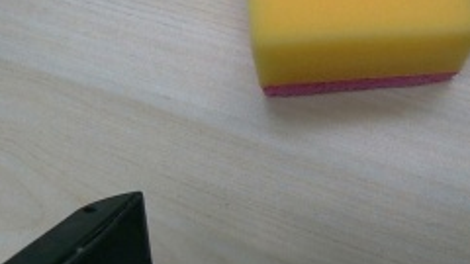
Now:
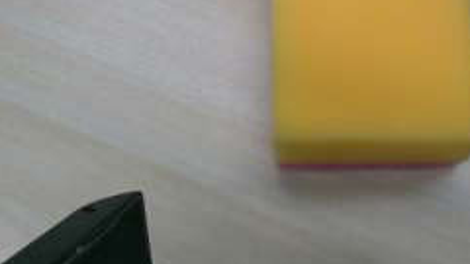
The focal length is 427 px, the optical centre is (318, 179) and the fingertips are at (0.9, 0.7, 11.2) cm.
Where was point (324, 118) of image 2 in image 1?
[304, 18]
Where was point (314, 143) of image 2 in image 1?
[296, 49]
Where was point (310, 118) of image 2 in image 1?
[289, 20]
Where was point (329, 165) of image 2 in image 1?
[318, 84]
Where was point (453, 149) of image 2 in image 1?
[446, 50]
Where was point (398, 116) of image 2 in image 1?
[383, 11]
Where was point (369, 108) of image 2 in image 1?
[351, 5]
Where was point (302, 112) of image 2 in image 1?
[280, 15]
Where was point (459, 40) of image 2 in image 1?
out of view
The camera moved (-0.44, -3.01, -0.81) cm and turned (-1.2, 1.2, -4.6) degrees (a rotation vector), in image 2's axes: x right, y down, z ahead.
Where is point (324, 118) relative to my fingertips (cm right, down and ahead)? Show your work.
In image 1: (304, 18)
Lens distortion: small
Without the rotation = (304, 18) rotated by (1.2, -1.2, 4.6) degrees = (308, 7)
Parallax in y = 7 - 118 = -111 px
Pixels from centre = 7 - 179 = -172 px
Depth = (focal length × move down - pixels from centre × move ahead) / parallax = (427 × (-3.01) - (-172) × (-0.81)) / (-111) = (-1285.27 - 139.32) / (-111) = -1424.59 / (-111) = 12.8 cm
Right of the camera = (x - centre x) × depth / focal length = (324 - 318) × 12.8 / 427 = 0.2 cm
Down from the camera = (y - centre y) × depth / focal length = (118 - 179) × 12.8 / 427 = -1.8 cm
From the fingertips = (right, down, depth) - fingertips = (0.2, -1.8, 12.8) - (0.9, 0.7, 11.2) = (-0.7, -2.5, 1.6) cm
If I closed now, would that point be between the fingertips? no
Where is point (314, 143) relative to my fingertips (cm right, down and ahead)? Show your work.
In image 1: (296, 49)
Lens distortion: small
Without the rotation = (296, 49) rotated by (1.2, -1.2, 4.6) degrees = (298, 37)
Parallax in y = 37 - 143 = -106 px
Pixels from centre = 37 - 179 = -142 px
Depth = (focal length × move down - pixels from centre × move ahead) / parallax = (427 × (-3.01) - (-142) × (-0.81)) / (-106) = (-1285.27 - 115.02) / (-106) = -1400.29 / (-106) = 13.2 cm
Right of the camera = (x - centre x) × depth / focal length = (314 - 318) × 13.2 / 427 = -0.1 cm
Down from the camera = (y - centre y) × depth / focal length = (143 - 179) × 13.2 / 427 = -1.1 cm
From the fingertips = (right, down, depth) - fingertips = (-0.1, -1.1, 13.2) - (0.9, 0.7, 11.2) = (-1.0, -1.8, 2.0) cm
If I closed now, would that point be between the fingertips? no
